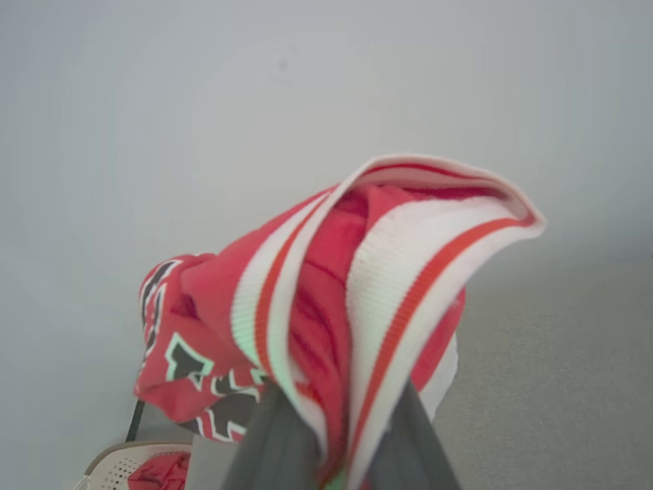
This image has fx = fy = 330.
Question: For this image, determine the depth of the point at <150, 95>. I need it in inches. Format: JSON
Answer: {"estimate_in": 17.1}

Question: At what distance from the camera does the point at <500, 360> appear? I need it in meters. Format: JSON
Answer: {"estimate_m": 0.446}

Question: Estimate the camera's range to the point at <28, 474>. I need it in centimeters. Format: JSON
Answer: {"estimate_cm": 60.9}

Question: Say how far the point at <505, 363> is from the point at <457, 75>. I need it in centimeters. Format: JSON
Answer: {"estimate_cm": 38.7}

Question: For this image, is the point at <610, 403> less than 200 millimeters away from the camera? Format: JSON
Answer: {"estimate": false}

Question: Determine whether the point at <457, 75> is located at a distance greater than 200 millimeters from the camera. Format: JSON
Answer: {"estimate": true}

